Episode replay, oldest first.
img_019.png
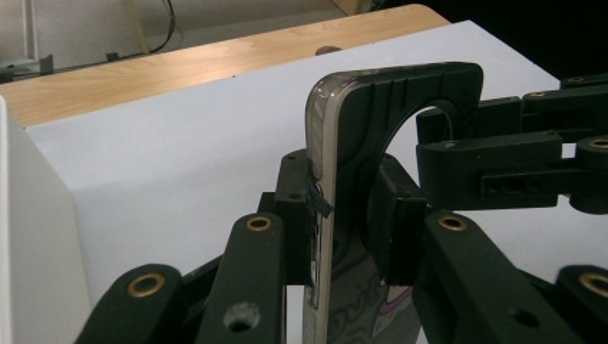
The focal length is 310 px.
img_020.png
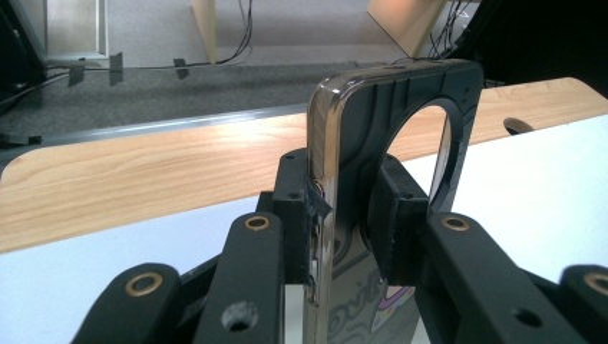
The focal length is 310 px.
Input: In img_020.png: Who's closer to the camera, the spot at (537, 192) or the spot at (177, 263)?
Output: the spot at (177, 263)
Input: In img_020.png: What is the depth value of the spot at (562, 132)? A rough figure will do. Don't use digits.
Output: fifteen inches
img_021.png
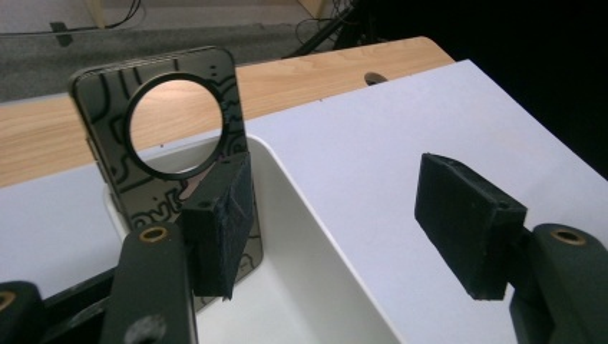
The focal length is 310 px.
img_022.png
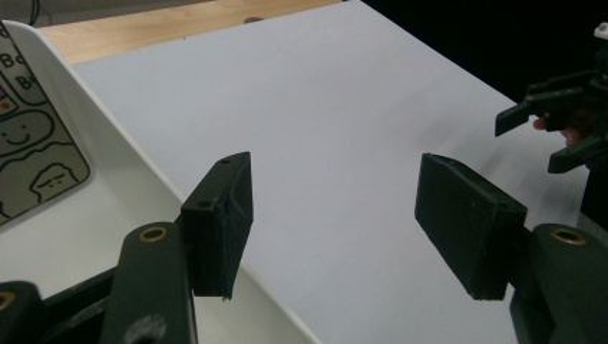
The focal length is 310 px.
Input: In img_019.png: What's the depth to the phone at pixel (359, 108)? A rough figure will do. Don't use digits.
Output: three inches
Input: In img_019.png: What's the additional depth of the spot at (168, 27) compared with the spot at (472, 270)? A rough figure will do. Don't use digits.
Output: fifty-seven inches
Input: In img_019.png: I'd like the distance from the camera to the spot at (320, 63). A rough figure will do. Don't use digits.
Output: fifteen inches
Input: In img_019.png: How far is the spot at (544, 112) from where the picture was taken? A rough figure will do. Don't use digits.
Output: five inches
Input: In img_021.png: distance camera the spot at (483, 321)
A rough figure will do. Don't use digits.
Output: eleven inches
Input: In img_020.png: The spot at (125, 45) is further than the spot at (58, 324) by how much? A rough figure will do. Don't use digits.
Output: forty-eight inches
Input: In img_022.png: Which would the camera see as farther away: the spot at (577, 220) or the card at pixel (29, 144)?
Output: the spot at (577, 220)
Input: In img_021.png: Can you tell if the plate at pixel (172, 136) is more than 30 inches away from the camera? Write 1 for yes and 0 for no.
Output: 0
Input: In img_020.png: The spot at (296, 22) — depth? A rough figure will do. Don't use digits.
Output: seventy-one inches
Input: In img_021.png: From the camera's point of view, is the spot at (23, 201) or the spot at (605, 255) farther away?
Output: the spot at (23, 201)
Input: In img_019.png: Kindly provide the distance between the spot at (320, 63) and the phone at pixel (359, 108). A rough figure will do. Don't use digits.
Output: thirteen inches
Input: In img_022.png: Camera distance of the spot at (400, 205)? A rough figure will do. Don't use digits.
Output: twelve inches
